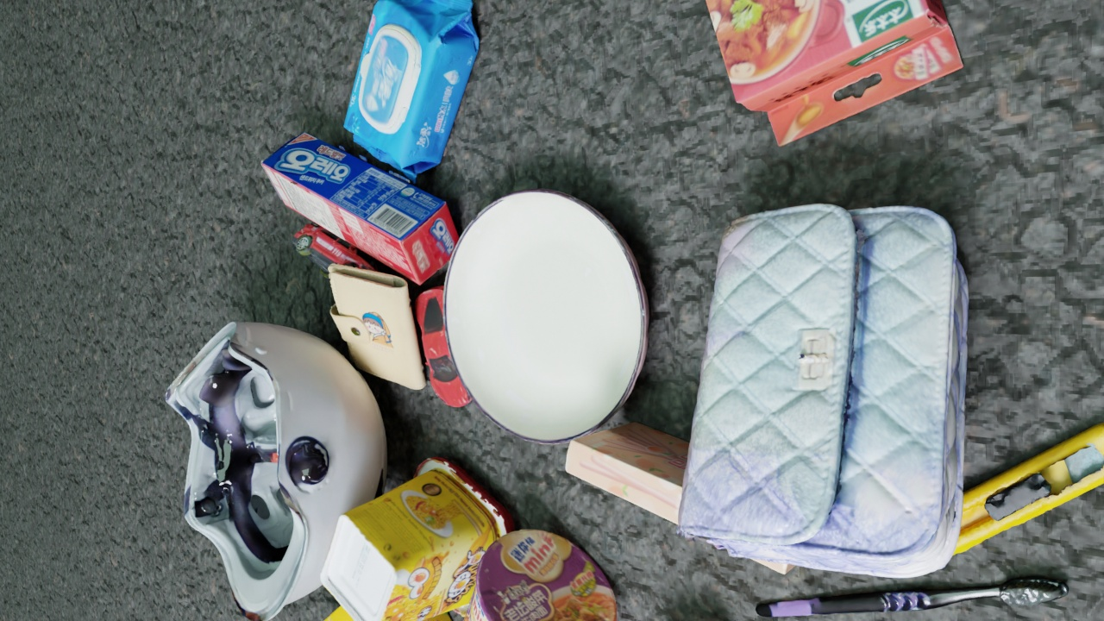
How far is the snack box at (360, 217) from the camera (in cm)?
70.3
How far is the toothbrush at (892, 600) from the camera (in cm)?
47.8
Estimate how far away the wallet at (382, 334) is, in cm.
69.9
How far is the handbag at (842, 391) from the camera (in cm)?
42.2
